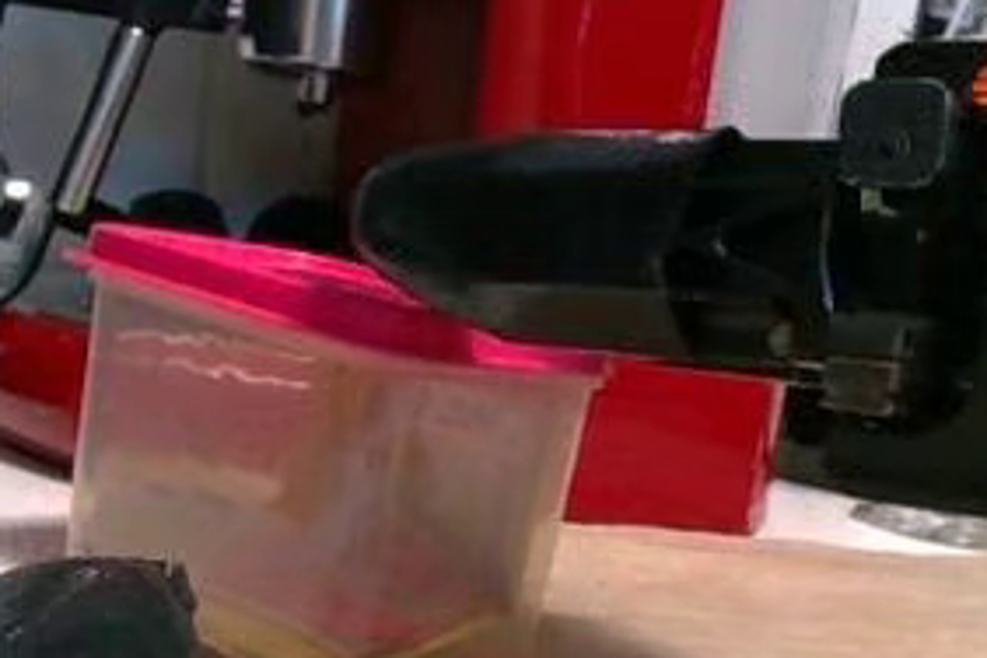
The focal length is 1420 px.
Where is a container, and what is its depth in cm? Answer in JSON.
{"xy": [334, 449], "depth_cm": 23.8}
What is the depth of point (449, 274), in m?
0.200
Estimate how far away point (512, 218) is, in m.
0.191
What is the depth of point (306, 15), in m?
0.463
